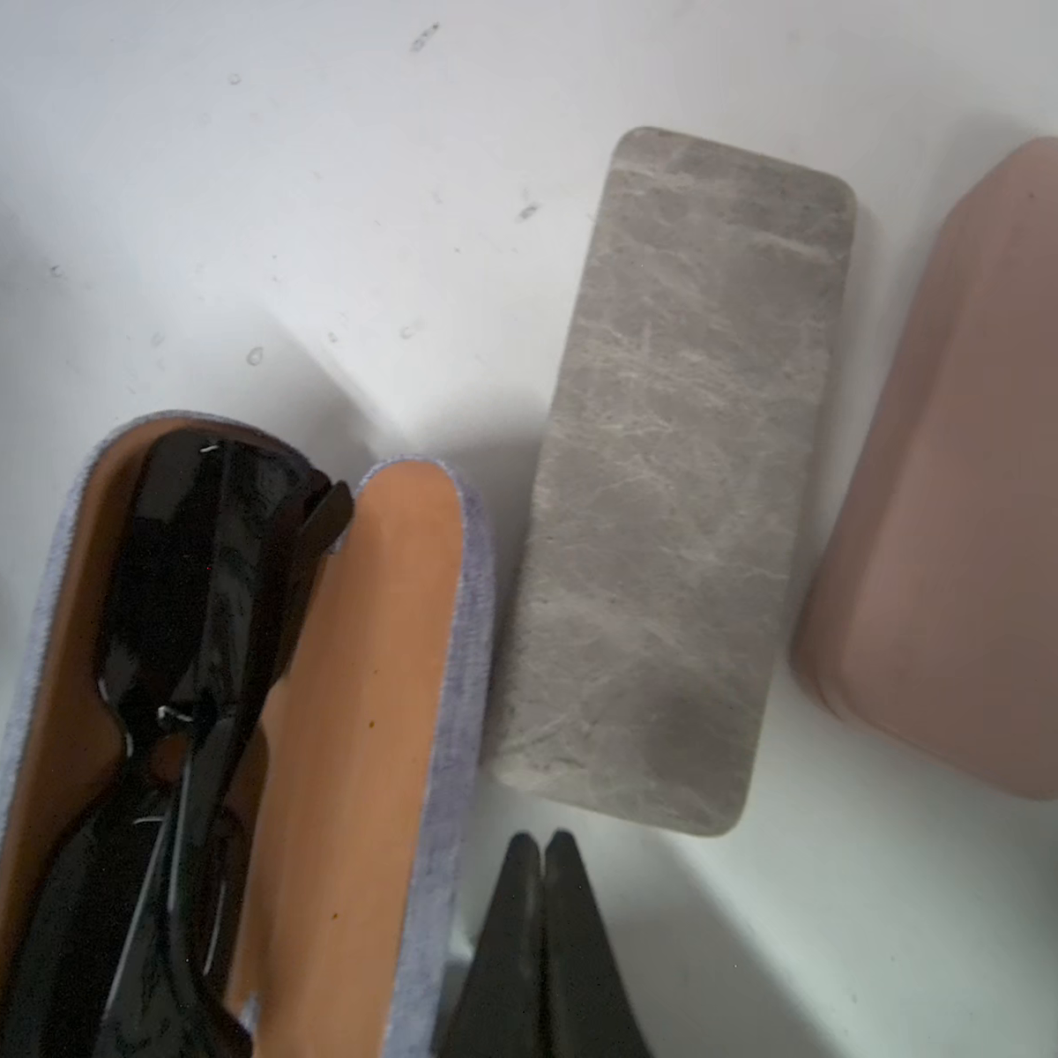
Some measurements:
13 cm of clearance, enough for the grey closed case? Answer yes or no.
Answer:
Yes
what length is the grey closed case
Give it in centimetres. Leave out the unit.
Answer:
15.8
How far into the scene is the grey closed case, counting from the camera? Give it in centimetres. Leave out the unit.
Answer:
14.5
